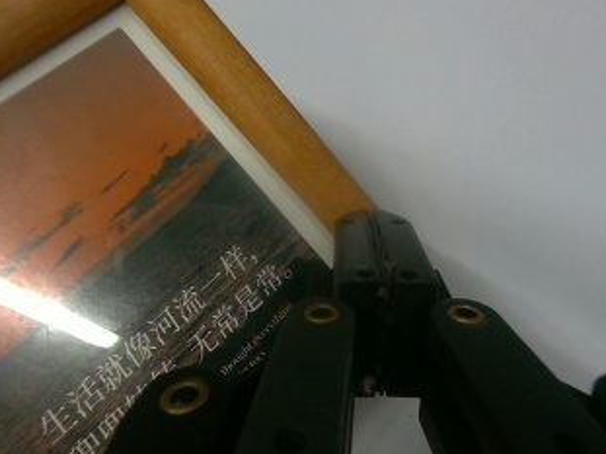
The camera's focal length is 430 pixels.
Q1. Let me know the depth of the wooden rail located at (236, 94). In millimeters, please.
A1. About 94 millimeters

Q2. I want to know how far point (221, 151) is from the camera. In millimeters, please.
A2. About 96 millimeters

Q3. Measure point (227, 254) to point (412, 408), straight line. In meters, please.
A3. About 0.056 meters

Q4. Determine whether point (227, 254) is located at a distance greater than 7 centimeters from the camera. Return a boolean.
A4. True

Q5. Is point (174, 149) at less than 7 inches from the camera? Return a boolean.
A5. True

